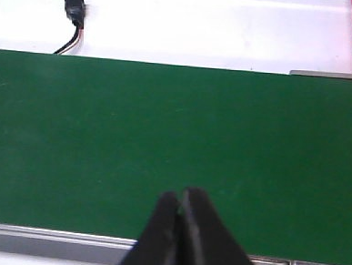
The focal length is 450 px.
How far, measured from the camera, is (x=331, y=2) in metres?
0.493

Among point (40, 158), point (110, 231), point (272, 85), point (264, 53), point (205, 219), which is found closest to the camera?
point (205, 219)

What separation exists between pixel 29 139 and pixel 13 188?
0.039 m

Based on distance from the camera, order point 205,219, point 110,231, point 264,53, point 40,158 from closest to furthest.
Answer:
point 205,219, point 110,231, point 40,158, point 264,53

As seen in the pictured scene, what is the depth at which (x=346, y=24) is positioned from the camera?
0.475m

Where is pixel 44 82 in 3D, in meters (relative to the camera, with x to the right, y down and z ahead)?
(-0.108, -0.041, 0.365)

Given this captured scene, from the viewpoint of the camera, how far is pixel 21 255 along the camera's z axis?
1.196 feet

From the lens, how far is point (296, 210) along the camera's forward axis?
30.4cm

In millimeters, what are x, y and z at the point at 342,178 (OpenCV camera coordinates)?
(116, 32, 314)

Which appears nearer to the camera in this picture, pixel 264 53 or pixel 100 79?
pixel 100 79

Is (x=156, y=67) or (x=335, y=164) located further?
(x=156, y=67)

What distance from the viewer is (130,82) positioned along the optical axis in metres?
0.362

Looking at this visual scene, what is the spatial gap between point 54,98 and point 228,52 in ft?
0.636

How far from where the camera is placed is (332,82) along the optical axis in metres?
0.354

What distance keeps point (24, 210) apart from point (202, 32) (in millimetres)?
266

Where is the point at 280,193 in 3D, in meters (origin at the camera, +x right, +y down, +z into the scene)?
(0.072, 0.042, 0.311)

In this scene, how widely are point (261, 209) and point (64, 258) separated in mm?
160

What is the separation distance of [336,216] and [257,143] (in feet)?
0.237

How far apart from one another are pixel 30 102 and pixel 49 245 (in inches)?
4.37

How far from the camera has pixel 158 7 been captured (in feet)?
1.636

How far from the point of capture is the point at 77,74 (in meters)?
0.368

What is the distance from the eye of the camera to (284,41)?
1.532 feet

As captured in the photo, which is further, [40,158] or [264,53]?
[264,53]
